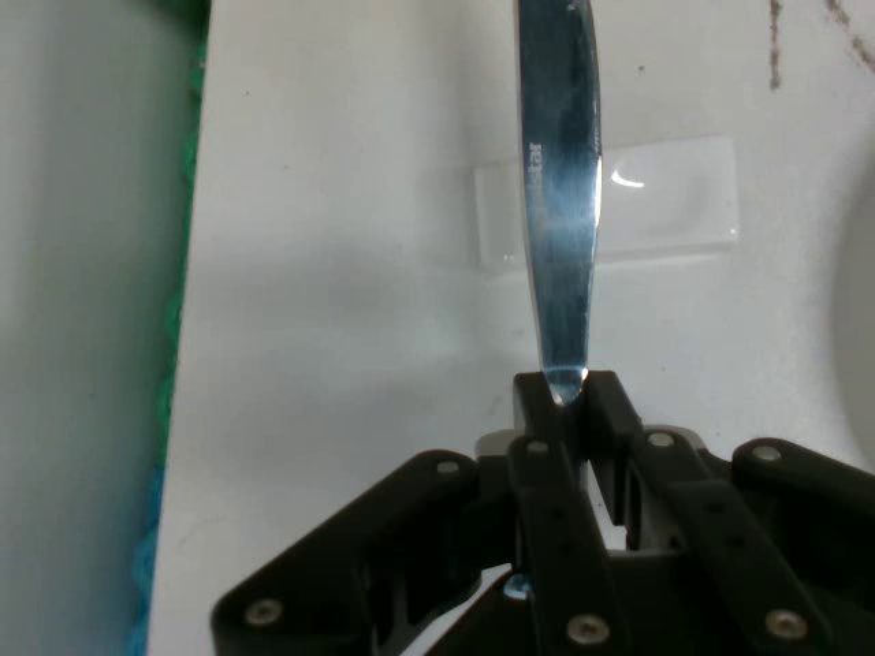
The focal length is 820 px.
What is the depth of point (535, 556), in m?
0.107
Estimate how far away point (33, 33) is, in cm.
39.9
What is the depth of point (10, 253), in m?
0.395
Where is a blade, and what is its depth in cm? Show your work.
Pixel: (561, 130)
Edge pixels: (525, 202), (599, 199)
Size in pixels = √((599 - 525)² + (202 - 199)²) = 74 px
True size ≈ 1.6 cm
Depth = focal length · true size / size in pixels = 820 · 1.6 / 74 = 17.7 cm
